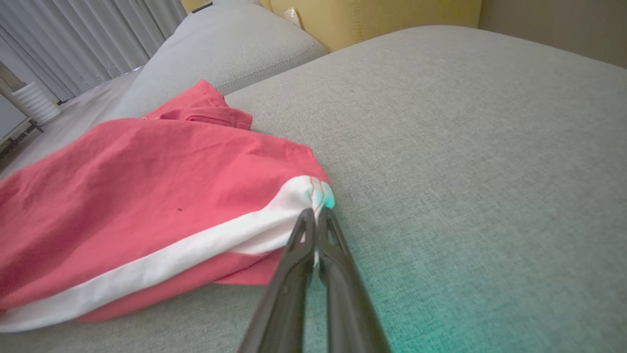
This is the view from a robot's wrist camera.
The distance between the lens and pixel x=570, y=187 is 12.2 centimetres.
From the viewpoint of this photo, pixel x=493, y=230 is 11.9 centimetres away.
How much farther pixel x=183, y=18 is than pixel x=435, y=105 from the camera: 265.7 centimetres.
